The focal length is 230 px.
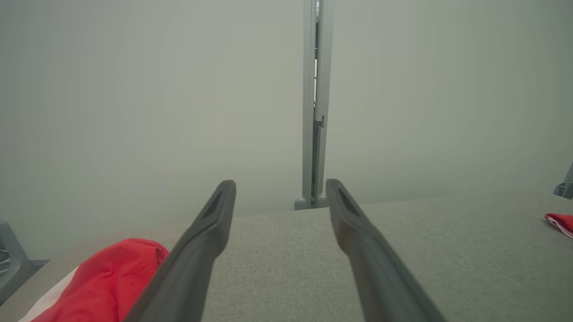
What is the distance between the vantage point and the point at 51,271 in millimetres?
315

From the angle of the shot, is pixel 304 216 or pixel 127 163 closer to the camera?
pixel 304 216

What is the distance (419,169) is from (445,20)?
444 mm

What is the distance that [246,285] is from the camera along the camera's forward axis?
0.273 metres

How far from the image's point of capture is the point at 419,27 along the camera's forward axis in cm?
61.7

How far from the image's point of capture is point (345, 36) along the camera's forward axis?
60.9cm

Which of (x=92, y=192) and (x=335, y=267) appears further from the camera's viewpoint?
(x=92, y=192)

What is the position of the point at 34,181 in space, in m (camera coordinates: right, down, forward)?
(-0.731, 0.057, 0.607)

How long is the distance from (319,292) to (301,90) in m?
0.513

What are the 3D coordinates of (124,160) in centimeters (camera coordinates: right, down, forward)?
(-46.0, -0.1, 62.7)

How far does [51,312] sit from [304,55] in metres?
0.660

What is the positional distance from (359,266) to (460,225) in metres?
0.431

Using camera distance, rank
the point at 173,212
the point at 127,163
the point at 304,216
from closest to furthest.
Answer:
the point at 304,216 < the point at 127,163 < the point at 173,212

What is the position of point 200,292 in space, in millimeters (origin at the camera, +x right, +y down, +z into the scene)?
(-25, 38, 63)

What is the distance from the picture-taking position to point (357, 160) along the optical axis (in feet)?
2.402

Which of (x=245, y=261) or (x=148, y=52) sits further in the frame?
(x=148, y=52)

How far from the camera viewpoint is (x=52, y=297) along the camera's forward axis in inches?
9.34

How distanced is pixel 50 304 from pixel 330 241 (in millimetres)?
363

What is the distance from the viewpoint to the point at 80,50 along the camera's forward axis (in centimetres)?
52.4

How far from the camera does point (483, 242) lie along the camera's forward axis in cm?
33.9

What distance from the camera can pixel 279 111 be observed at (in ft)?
2.106

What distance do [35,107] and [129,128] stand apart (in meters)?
0.235

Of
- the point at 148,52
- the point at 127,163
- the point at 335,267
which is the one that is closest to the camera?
the point at 335,267
